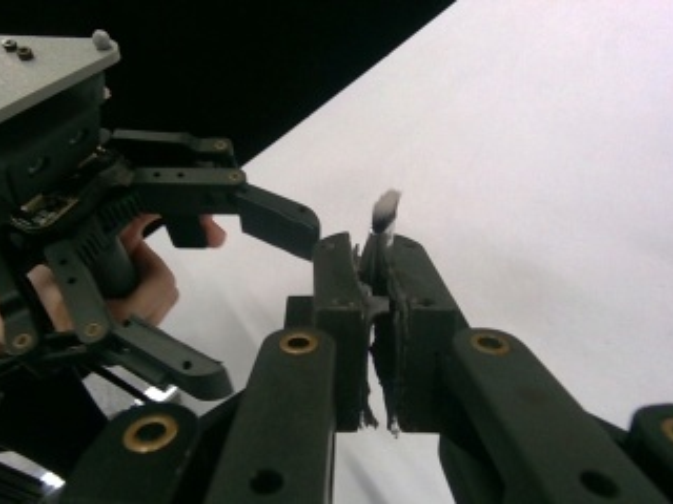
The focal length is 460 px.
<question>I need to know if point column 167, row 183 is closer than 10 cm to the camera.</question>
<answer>No.</answer>
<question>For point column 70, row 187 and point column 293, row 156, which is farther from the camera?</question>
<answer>point column 293, row 156</answer>
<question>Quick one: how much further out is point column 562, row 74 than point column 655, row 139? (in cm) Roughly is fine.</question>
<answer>9</answer>
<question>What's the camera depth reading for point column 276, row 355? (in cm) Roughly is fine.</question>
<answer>7</answer>
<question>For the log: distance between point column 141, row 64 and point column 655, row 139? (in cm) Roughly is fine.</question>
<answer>95</answer>
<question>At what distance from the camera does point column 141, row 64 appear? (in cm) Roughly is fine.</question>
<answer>94</answer>
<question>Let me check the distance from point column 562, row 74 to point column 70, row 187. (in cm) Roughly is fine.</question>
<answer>36</answer>
